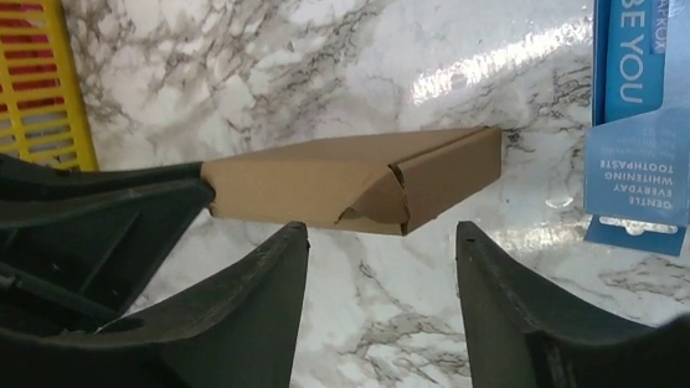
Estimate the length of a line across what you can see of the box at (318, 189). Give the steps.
Actual span ~ 13.9 cm
Edge pixels: (216, 197), (497, 177)
Span in the image = sqrt((497 - 216)**2 + (197 - 177)**2) = 282 px
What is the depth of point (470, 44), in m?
0.24
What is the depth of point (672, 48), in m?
0.16
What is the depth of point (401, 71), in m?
0.27
